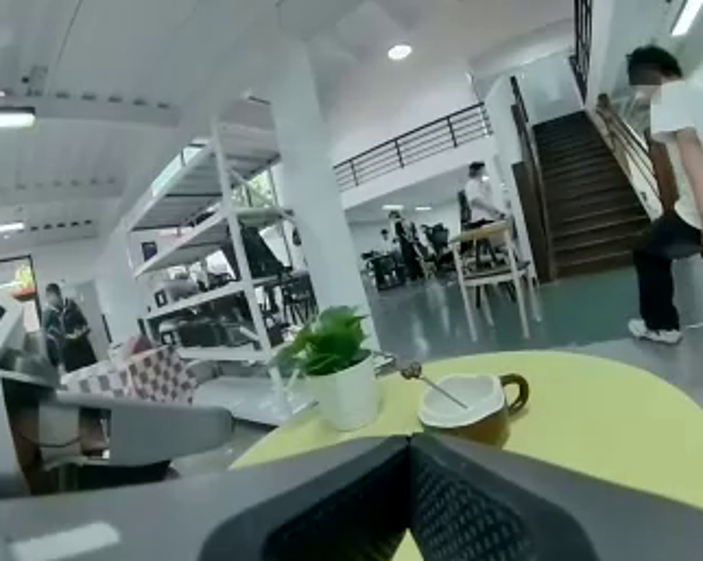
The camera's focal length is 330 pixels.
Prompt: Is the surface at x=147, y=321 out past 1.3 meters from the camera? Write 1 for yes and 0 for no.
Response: 1

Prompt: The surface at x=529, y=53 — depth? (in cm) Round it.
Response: About 529 centimeters

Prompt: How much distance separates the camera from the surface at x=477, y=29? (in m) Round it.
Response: About 5.56 meters

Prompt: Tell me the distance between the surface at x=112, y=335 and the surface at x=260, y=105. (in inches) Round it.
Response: About 199 inches

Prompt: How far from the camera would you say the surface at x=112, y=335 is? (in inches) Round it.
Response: About 195 inches

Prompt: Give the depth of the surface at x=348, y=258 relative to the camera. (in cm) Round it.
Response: About 209 centimeters

